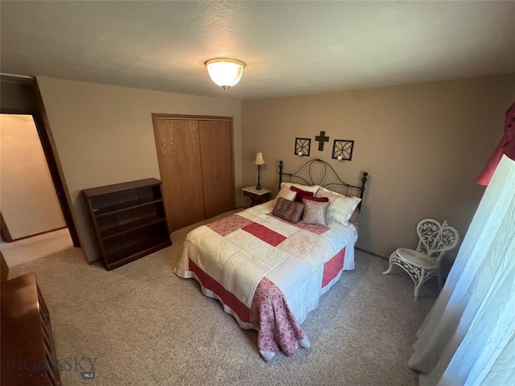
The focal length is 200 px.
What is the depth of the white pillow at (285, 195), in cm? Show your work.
Opposite edges: (285, 186), (274, 206)
True size ≈ 33.8 cm
Size in the image = √((285 − 274)² + (206 − 186)²) = 23 px
Depth = focal length × true size / size in the image = 200 × 33.8 / 23 = 293.9 cm
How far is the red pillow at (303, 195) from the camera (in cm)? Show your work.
Opposite edges: (289, 188), (313, 196)
True size ≈ 36.7 cm
Size in the image = √((313 − 289)² + (196 − 188)²) = 25 px
Depth = focal length × true size / size in the image = 200 × 36.7 / 25 = 293.6 cm
